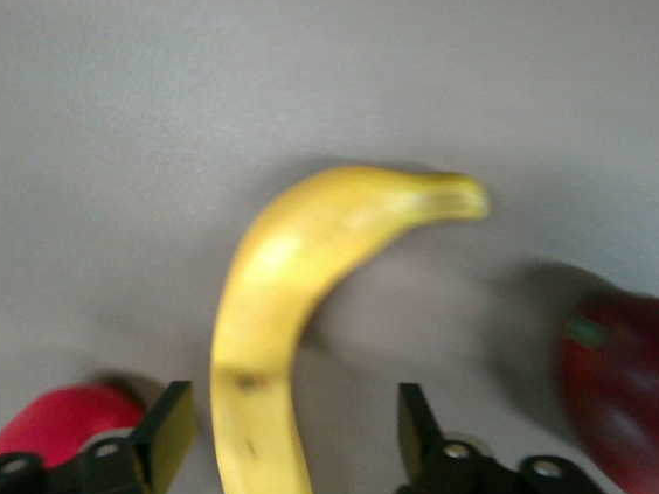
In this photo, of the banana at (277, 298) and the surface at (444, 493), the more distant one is the banana at (277, 298).
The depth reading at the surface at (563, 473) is 10.1 centimetres.
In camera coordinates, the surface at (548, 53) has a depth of 17.5 centimetres.
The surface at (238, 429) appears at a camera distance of 17.2 centimetres.
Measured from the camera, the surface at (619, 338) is 14.9 centimetres away.
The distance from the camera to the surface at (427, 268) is 19.6 centimetres.
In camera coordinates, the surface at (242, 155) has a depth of 19.5 centimetres.
